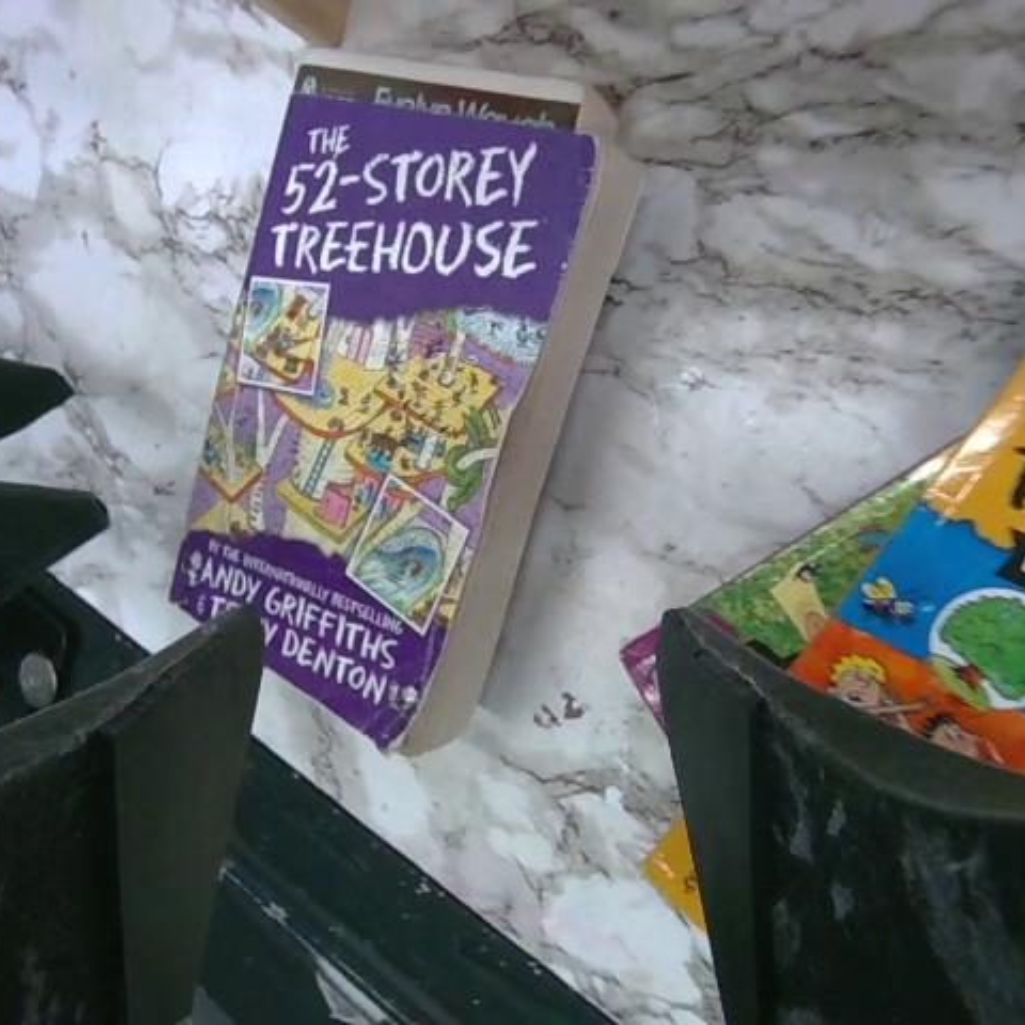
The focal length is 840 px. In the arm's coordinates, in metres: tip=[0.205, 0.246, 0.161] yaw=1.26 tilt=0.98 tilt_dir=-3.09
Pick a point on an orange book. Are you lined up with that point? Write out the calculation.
Orange book: at (1002, 631)
Where the gripper would land, going straight down: (685, 582)
Offset right in the picture ≈ 0.089 m
Offset up in the picture ≈ -0.008 m
Picture right, in the arm's axes = (cos(yaw), sin(yaw)) = (cos(1.26), sin(1.26)) = (0.306, 0.952)
Picture up, in the arm's axes = (-sin(yaw), cos(yaw)) = (-0.952, 0.306)
Move = offset right × picture right + offset up × picture up = 0.089 × (0.306, 0.952) + (-0.008) × (-0.952, 0.306) = (0.035, 0.082) m
Goal = tip + move = (0.205, 0.246) + (0.035, 0.082) = (0.240, 0.328) m
Length of the move = √(0.035² + 0.082²) = 0.089 m
Lined up (within 0.02 m)? 0.089 ≥ 0.02, so no
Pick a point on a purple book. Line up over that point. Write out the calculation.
Purple book: at (419, 233)
Where the gripper would land, going straight down: (685, 582)
Offset right in the picture ≈ -0.067 m
Offset up in the picture ≈ 0.113 m
Picture right, in the arm's axes = (cos(yaw), sin(yaw)) = (cos(1.26), sin(1.26)) = (0.306, 0.952)
Picture up, in the arm's axes = (-sin(yaw), cos(yaw)) = (-0.952, 0.306)
Move = offset right × picture right + offset up × picture up = -0.067 × (0.306, 0.952) + 0.113 × (-0.952, 0.306) = (-0.128, -0.029) m
Goal = tip + move = (0.205, 0.246) + (-0.128, -0.029) = (0.077, 0.217) m
Length of the move = √((-0.128)² + (-0.029)²) = 0.131 m
Lined up already (within 0.02 m)? 0.131 ≥ 0.02, so no
